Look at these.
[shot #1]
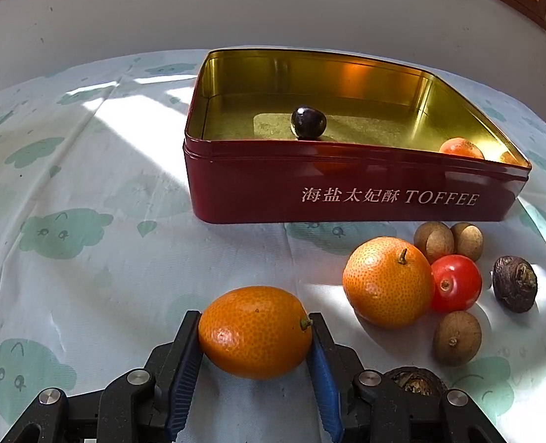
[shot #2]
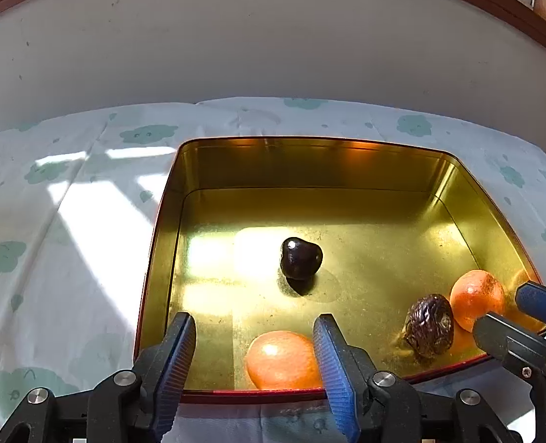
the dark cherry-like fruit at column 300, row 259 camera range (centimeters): 18.1
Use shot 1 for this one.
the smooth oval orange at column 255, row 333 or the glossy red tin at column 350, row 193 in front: smooth oval orange
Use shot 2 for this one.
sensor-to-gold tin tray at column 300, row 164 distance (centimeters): 24.0
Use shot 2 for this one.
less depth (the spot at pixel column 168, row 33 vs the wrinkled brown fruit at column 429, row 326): wrinkled brown fruit at column 429, row 326
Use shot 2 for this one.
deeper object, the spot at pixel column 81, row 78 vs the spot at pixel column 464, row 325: spot at pixel column 81, row 78
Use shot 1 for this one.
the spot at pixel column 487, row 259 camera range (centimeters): 16.2
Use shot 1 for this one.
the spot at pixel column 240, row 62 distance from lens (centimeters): 26.0
